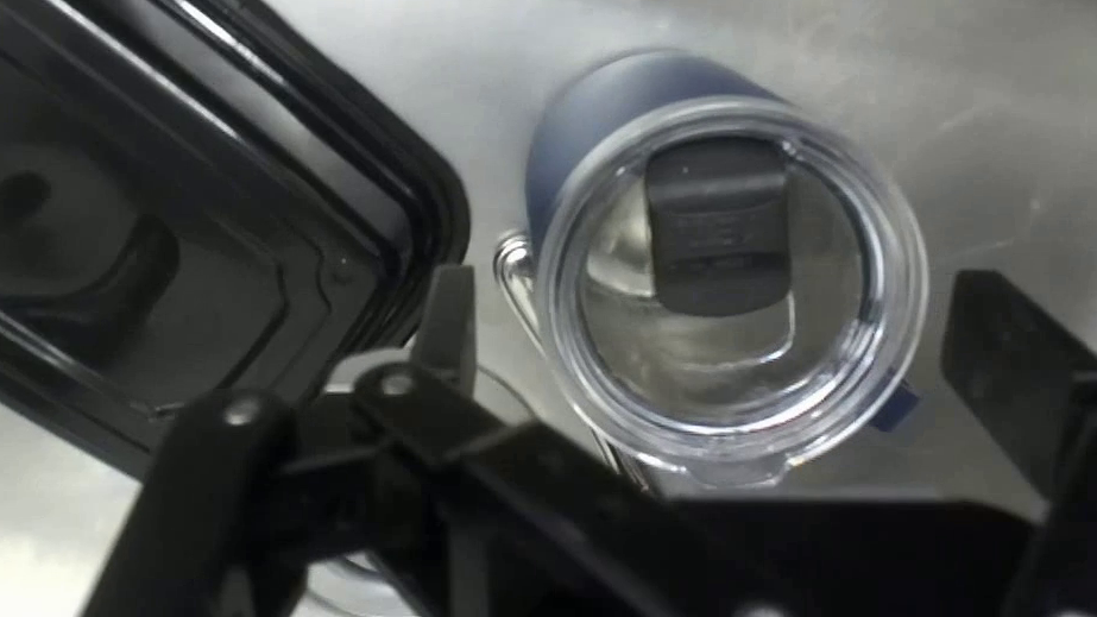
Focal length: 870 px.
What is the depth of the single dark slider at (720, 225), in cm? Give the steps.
True size ≈ 4.3 cm
Edge pixels: (713, 137), (728, 317)
Size in the image = √((728 - 713)² + (317 - 137)²) = 181 px
Depth = focal length · true size / size in the image = 870 · 4.3 / 181 = 20.7 cm
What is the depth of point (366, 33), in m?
0.280
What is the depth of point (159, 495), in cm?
9.2
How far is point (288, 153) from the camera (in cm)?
24.5
